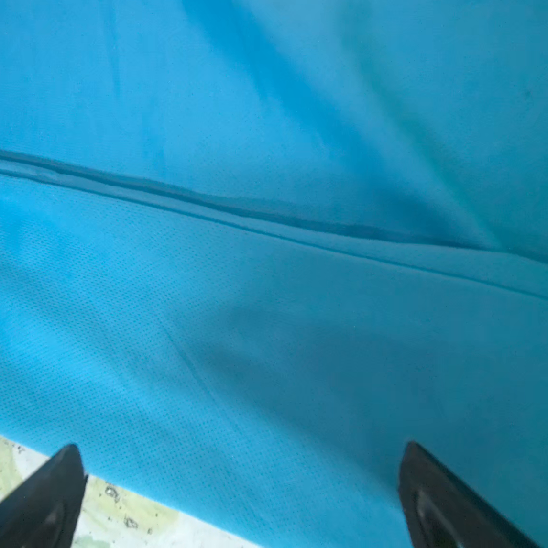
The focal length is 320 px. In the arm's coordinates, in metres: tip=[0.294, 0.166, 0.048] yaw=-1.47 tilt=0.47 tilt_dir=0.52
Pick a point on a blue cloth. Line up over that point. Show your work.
Blue cloth: at (235, 230)
Where the gripper would land: (258, 414)
Gap right in the picture ≈ -0.009 m
Gap up in the picture ≈ 0.065 m
Picture right, in the arm's axes = (cos(yaw), sin(yaw)) = (cos(-1.47), sin(-1.47)) = (0.101, -0.995)
Picture up, in the arm's axes = (-sin(yaw), cos(yaw)) = (0.995, 0.101)
Move = gap right · picture right + gap up · picture up = -0.009 · (0.101, -0.995) + 0.065 · (0.995, 0.101) = (0.064, 0.016) m
Target = tip + move = (0.294, 0.166) + (0.064, 0.016) = (0.358, 0.182) m
Length of the move = √(0.064² + 0.016²) = 0.066 m
Lined up before moving (within 0.02 m)? 0.066 ≥ 0.02, so no
